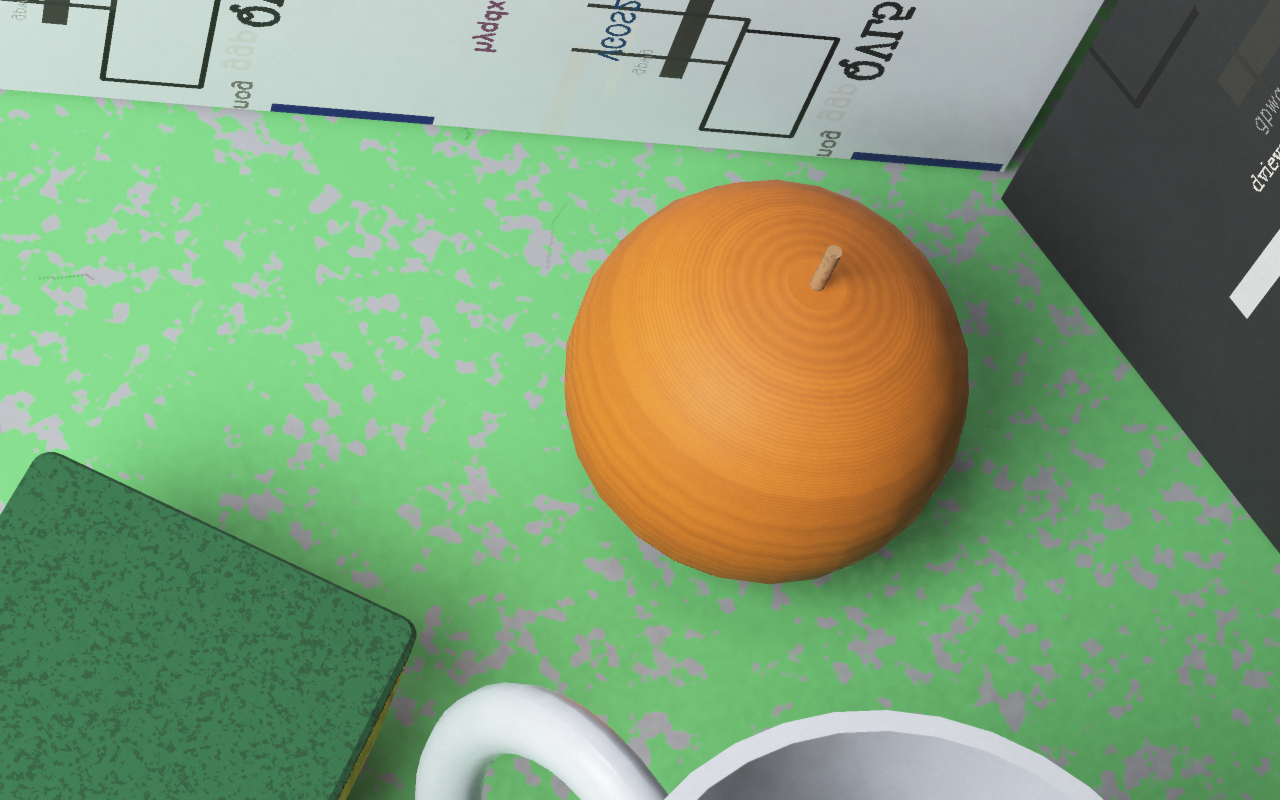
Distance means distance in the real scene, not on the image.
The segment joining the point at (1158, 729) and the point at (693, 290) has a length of 12.3 cm.
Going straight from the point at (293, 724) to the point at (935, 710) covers 12.7 cm.
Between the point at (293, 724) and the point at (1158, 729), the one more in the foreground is the point at (293, 724).
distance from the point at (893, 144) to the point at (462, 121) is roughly 8.3 cm
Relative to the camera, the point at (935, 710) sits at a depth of 55.8 cm.
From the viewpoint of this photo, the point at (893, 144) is 60.9 cm away.
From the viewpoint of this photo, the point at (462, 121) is 59.4 cm away.
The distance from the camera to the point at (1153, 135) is 57.0 cm.
